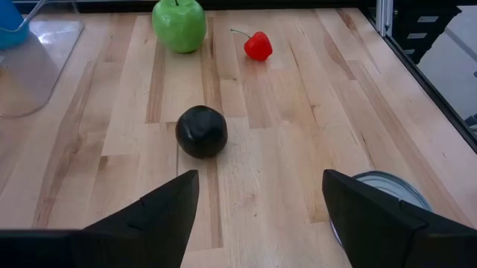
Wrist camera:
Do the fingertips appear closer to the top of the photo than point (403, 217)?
Yes
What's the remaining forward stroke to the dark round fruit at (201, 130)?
13.5 cm
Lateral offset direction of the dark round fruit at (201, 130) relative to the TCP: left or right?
Left
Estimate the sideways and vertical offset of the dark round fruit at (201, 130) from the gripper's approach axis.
Left: 5.0 cm / down: 2.3 cm
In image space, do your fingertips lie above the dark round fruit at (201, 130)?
No
